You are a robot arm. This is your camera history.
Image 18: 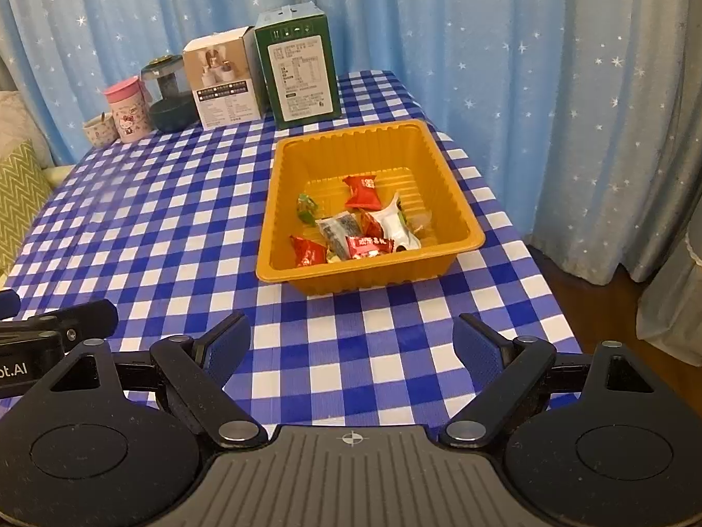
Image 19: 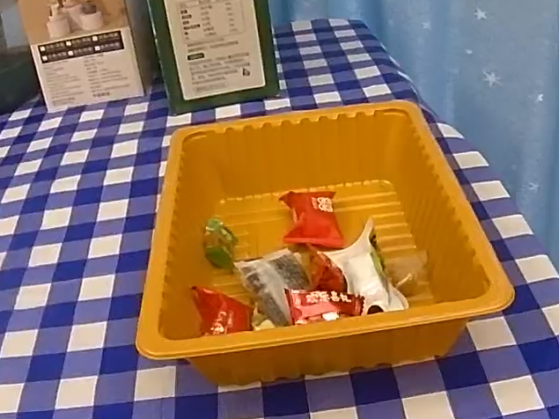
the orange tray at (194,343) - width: 21.3 centimetres
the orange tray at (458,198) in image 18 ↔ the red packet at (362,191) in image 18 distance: 14.0 centimetres
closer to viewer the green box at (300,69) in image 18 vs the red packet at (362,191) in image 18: the red packet
